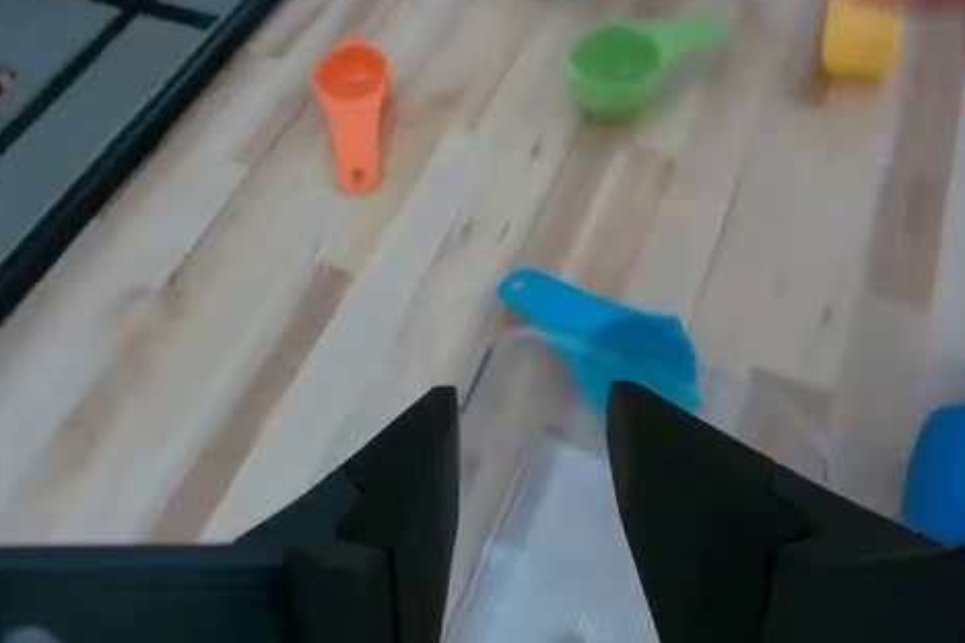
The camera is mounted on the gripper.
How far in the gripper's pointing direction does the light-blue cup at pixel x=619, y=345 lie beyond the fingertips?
About 10.7 in.
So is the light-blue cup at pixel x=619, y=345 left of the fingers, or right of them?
Pretty sure it's right.
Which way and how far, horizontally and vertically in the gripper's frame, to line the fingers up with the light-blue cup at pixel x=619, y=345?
The gripper should go 3.1 in to the right and 4.2 in down.
